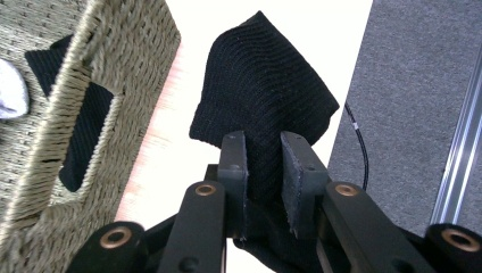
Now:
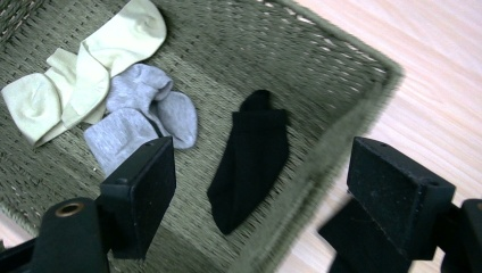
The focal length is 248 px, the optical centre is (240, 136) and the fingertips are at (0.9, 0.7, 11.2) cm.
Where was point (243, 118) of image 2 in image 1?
[56, 55]
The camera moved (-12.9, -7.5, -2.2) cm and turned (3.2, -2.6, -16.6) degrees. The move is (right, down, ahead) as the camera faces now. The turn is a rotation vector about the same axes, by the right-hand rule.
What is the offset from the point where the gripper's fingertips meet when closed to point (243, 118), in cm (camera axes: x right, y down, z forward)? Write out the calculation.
In image 1: (56, 55)
Lens distortion: small
Without the rotation = (56, 55) rotated by (-3.2, 2.6, 16.6) degrees = (103, 27)
Disparity in x = 103 − 243 = -140 px
Pixels from centre = 103 − 240 = -137 px
Depth = (focal length × move right − pixels from centre × move ahead) / disparity = (248 × (-12.9) − (-137) × (-2.2)) / (-140) = (-3199.2 − 301.4) / (-140) = -3500.6 / (-140) = 25.0 cm
Right of the camera = (x − centre x) × depth / focal length = (243 − 240) × 25.0 / 248 = 0.3 cm
Down from the camera = (y − centre y) × depth / focal length = (118 − 136) × 25.0 / 248 = -1.8 cm
From the fingertips = (right, down, depth) − fingertips = (0.3, -1.8, 25.0) − (0.9, 0.7, 11.2) = (-0.6, -2.5, 13.8) cm
Is that point where the fingertips would close? no
